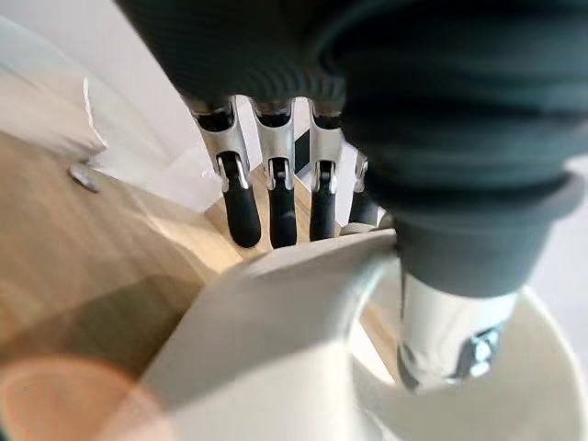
Which sits closer to the camera, the spot at (175, 304) or the slipper at (277, 339), in this frame?
The slipper at (277, 339)
How far from the camera would you say the spot at (549, 347) is? (in centimetres)
Around 11.1 centimetres
distance camera the spot at (332, 179)
(in centimetres)
Around 14.1 centimetres
Of the spot at (487, 217) and the spot at (287, 113), which lies nearer to the camera?
The spot at (487, 217)
